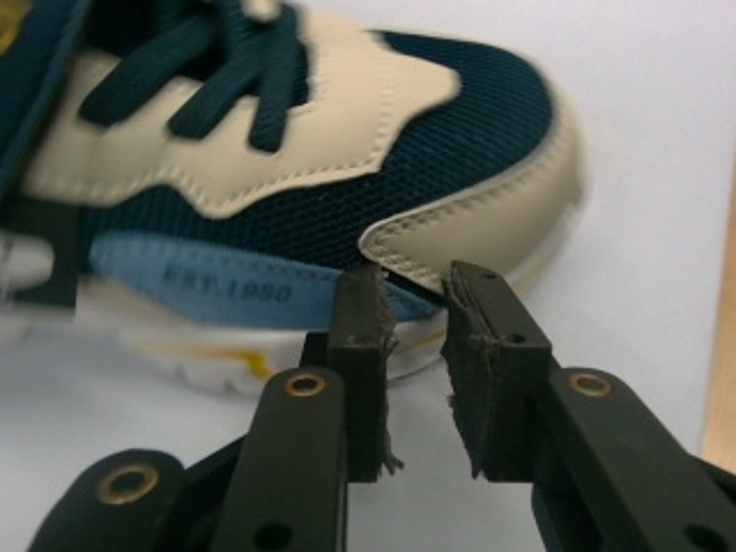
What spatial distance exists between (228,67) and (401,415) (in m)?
0.10

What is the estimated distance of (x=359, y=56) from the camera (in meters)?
0.13

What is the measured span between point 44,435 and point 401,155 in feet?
0.41

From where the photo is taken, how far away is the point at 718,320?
15.2 cm

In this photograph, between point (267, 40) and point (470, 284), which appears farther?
point (267, 40)

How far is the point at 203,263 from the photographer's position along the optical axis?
116 mm

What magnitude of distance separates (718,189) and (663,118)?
0.109 feet

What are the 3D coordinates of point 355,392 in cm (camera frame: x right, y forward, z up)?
(-0.2, 7.6, -1.8)

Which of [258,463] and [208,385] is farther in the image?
[208,385]

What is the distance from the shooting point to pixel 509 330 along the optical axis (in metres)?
0.08

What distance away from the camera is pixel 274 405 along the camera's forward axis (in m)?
0.07

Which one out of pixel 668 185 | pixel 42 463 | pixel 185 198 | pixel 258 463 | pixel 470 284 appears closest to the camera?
pixel 258 463

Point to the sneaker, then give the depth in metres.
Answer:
(265, 187), 0.116 metres

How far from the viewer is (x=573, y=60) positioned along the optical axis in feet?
0.64

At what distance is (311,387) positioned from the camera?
0.235 feet

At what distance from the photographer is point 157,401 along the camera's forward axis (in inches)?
5.63

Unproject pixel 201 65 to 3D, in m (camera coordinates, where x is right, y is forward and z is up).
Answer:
(-0.043, 0.128, 0.054)

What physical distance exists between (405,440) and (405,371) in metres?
0.02
